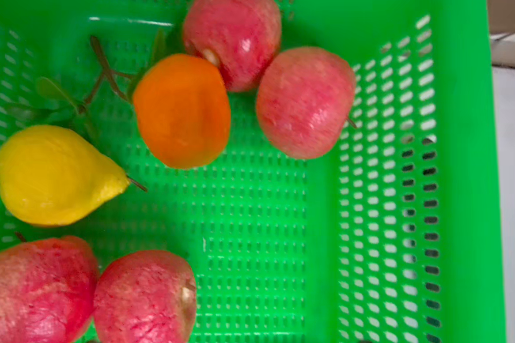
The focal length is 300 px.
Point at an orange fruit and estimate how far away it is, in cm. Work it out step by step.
Pixel: (180, 111)
Edges: (137, 122), (229, 101)
Size in pixels = √((229 − 137)² + (122 − 101)²) = 94 px
True size ≈ 5.2 cm
Distance = focal length × true size ÷ size in pixels = 300 × 5.2 ÷ 94 = 16.6 cm
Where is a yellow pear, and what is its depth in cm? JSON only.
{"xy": [54, 175], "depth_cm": 15.0}
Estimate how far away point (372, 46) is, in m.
0.18
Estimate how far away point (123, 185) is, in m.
0.18
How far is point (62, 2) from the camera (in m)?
0.18
